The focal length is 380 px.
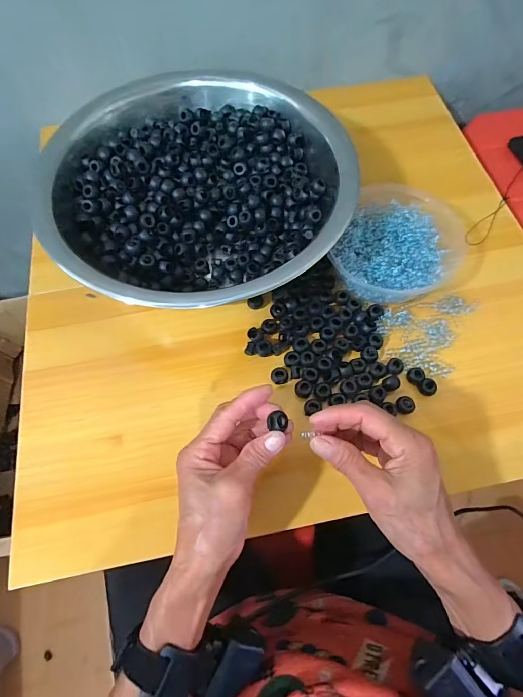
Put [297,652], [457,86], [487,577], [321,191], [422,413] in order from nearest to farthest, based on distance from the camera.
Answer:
[487,577]
[297,652]
[422,413]
[321,191]
[457,86]

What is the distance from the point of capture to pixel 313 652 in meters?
0.311

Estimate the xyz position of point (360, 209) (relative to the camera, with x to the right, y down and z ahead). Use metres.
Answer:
(0.111, -0.156, 0.432)

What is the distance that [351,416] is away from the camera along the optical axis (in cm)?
28.1

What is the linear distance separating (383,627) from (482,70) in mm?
755

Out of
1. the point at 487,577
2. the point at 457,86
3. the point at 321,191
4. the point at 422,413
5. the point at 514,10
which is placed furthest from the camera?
the point at 457,86

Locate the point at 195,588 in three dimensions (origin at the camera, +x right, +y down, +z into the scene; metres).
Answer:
(-0.045, 0.162, 0.260)

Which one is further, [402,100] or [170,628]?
[402,100]

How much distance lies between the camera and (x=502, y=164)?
547 mm

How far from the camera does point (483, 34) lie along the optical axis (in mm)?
547

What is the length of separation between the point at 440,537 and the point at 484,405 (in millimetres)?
176

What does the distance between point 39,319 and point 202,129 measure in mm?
286

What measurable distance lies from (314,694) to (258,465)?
156mm

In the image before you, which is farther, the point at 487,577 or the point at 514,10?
the point at 514,10

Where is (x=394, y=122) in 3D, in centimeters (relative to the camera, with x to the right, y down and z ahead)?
(20.3, -34.5, 58.6)

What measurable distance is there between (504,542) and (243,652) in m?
0.683

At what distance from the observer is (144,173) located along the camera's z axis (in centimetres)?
42.9

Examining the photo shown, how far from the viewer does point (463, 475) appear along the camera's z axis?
35.1 centimetres

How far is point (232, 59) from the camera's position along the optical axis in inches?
22.46

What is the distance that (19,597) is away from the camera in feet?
2.418

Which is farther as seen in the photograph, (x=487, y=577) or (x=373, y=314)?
(x=373, y=314)

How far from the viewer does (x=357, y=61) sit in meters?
0.553

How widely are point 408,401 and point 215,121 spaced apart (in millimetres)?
386
